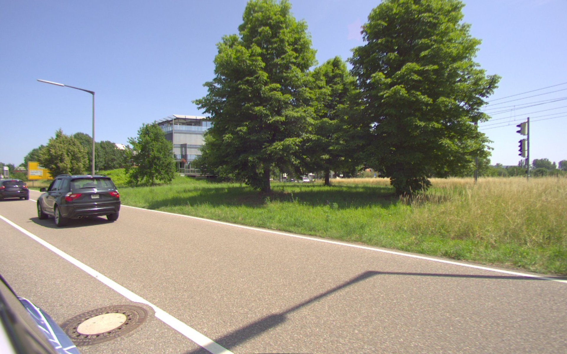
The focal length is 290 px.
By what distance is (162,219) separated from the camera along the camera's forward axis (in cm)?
1099

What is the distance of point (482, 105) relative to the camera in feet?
41.5

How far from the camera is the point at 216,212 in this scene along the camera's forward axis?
39.7ft

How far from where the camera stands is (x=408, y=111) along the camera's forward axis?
14.7 meters

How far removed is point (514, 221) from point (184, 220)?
9.74m

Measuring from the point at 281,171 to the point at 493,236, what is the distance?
12504 mm

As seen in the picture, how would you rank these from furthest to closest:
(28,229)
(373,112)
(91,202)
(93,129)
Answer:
(93,129) > (373,112) > (28,229) > (91,202)

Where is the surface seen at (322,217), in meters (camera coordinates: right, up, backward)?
(1.52, -1.41, -10.33)

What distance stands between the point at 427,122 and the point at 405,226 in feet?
19.9

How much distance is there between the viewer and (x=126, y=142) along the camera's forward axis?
46.7 m

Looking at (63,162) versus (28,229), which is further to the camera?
(63,162)

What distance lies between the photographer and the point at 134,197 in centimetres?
926

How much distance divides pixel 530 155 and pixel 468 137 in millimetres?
8625

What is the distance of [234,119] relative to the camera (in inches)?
595

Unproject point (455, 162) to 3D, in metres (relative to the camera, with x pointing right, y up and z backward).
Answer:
(7.97, 0.60, -13.28)

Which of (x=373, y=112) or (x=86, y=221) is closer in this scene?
(x=86, y=221)

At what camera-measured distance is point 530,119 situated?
1839 cm

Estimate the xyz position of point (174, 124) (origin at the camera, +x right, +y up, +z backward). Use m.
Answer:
(-26.86, 12.83, -75.60)

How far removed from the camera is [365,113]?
15413mm

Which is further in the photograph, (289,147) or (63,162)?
(63,162)

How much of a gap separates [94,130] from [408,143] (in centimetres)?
2481

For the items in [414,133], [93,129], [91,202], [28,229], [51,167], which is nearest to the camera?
[91,202]

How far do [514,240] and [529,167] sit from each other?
16.2 meters
